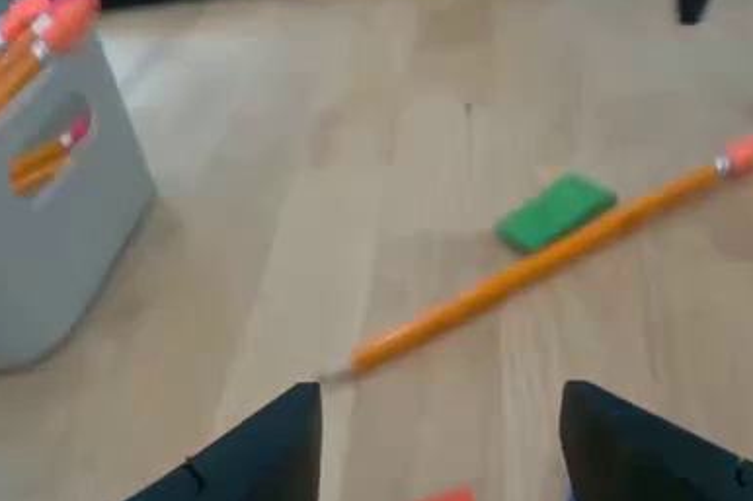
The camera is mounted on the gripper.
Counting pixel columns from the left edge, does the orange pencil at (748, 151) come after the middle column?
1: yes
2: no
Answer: 1
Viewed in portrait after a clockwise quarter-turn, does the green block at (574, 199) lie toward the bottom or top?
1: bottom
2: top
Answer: 1
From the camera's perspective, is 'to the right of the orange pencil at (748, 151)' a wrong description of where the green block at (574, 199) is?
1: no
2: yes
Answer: 2
